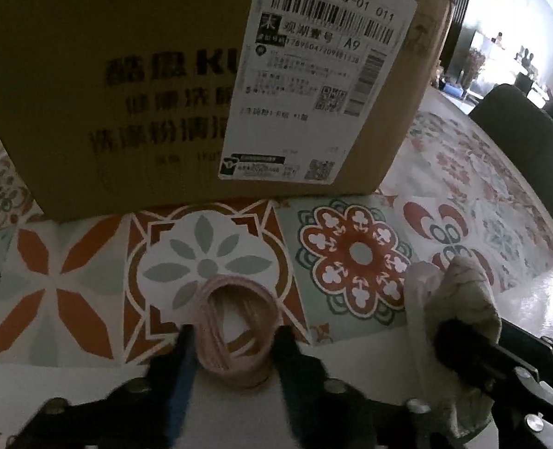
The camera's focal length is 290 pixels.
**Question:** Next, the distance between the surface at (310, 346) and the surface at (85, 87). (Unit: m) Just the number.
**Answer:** 0.157

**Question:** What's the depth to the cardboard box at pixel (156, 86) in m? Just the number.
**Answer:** 0.104

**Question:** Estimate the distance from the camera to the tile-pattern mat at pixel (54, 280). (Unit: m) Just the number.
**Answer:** 0.121

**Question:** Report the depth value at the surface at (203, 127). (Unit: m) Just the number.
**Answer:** 0.129

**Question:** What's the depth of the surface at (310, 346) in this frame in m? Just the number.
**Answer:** 0.127

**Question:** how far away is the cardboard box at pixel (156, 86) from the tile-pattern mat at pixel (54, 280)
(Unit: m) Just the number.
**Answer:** 0.117

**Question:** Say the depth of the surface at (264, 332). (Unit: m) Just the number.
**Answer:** 0.125

